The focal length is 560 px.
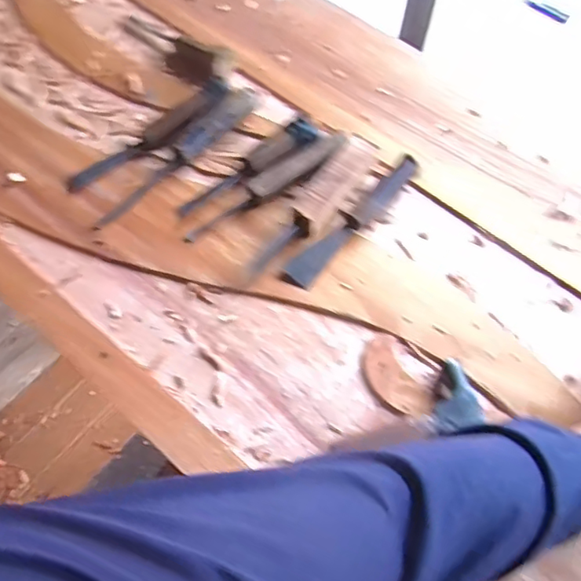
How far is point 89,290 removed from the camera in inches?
23.38

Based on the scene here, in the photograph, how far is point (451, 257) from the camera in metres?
0.622

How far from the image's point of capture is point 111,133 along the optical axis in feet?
2.287

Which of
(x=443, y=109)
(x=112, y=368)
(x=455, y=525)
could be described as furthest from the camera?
(x=443, y=109)

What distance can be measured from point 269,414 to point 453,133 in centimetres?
40.5

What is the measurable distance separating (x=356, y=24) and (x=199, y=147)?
28.7 cm

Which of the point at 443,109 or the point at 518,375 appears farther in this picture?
the point at 443,109

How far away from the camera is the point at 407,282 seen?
0.602 m

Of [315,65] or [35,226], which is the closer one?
[35,226]

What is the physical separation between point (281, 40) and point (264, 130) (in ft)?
0.526

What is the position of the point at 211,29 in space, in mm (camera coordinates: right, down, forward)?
(-108, -358, 774)

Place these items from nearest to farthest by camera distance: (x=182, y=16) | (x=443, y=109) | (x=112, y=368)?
(x=112, y=368), (x=443, y=109), (x=182, y=16)

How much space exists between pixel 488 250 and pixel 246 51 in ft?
1.325

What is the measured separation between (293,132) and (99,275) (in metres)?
0.270

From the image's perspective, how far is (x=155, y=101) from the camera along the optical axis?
0.706 metres

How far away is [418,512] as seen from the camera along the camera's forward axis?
29.7 centimetres

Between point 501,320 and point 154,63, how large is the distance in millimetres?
536

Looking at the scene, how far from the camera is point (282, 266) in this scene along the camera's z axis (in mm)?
603

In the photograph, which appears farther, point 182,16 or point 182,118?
point 182,16

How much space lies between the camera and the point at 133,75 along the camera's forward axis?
72.5cm

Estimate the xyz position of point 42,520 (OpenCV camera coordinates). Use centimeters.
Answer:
(-7.7, 7.2, 17.6)

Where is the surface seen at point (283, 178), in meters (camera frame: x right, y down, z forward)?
(-0.007, -0.125, 0.632)

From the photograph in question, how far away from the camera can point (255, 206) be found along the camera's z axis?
24.81 inches
